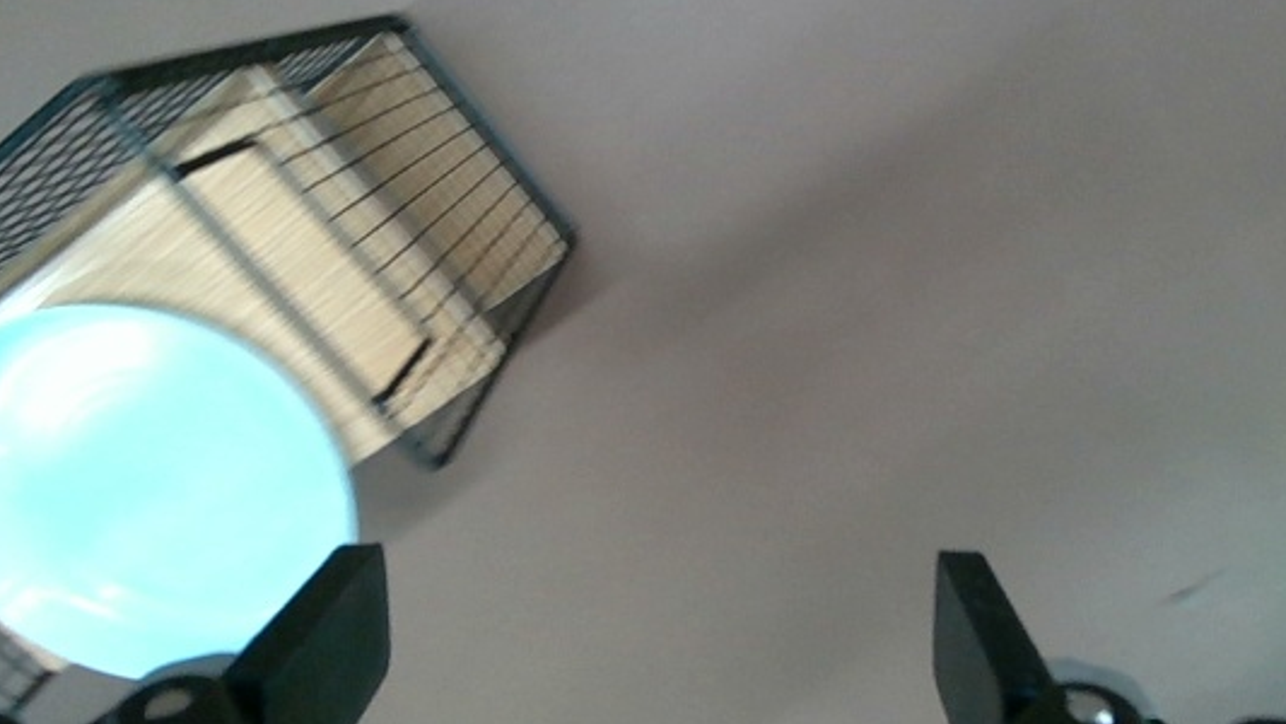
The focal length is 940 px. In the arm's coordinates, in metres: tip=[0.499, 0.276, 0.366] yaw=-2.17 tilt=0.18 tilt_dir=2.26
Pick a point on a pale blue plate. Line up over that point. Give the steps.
Pale blue plate: pixel (155, 486)
Going straight down, the gripper lands at: (739, 151)
Gap right in the image ≈ -0.250 m
Gap up in the image ≈ -0.111 m
Image right, in the arm's axes = (cos(yaw), sin(yaw)) = (cos(-2.17), sin(-2.17)) = (-0.564, -0.826)
Image up, in the arm's axes = (-sin(yaw), cos(yaw)) = (0.826, -0.564)
Move = gap right · image right + gap up · image up = -0.250 · (-0.564, -0.826) + (-0.111) · (0.826, -0.564) = (0.049, 0.269) m
Goal = tip + move = (0.499, 0.276) + (0.049, 0.269) = (0.548, 0.545) m
Distance to move = √(0.049² + 0.269²) = 0.273 m
Already lined up (within 0.02 m)? 0.273 ≥ 0.02, so no
